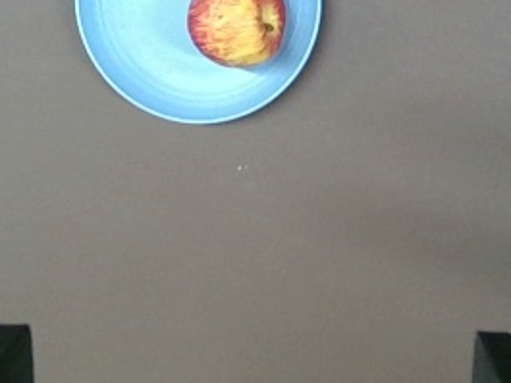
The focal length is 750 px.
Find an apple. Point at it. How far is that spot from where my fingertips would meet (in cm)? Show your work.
Where the fingertips would meet: at (254, 374), depth ≈ 16.4 cm
Apple: at (236, 22), depth ≈ 54.9 cm
Forward = object depth - fingertip depth = 54.9 - 16.4 = 38.5 cm
Right of the fingertips ≈ -3.7 cm
Down from the fingertips ≈ -11.4 cm
Distance = √(forward² + right² + down²) = √(38.5² + (-3.7)² + (-11.4)²) = 40.3 cm
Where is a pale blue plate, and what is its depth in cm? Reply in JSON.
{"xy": [130, 18], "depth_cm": 62.0}
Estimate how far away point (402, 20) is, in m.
0.61
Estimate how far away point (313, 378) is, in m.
0.66
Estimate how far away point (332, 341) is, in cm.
65.9
